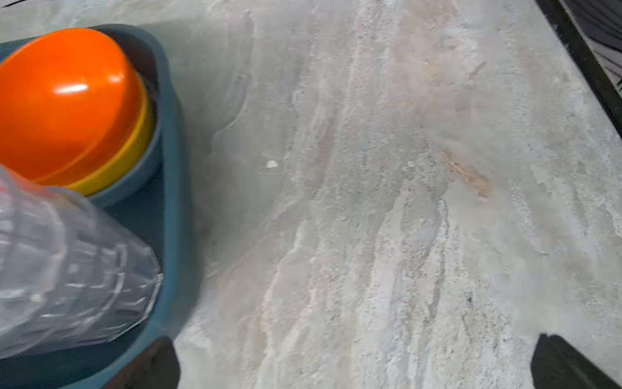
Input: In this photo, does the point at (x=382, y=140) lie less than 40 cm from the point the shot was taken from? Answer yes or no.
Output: yes
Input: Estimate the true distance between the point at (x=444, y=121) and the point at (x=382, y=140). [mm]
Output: 61 mm
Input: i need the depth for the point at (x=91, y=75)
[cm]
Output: 28.9 cm
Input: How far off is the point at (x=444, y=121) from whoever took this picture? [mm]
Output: 320 mm
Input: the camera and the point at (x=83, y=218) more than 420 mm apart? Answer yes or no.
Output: no
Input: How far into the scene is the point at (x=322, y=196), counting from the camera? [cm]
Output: 30.9 cm
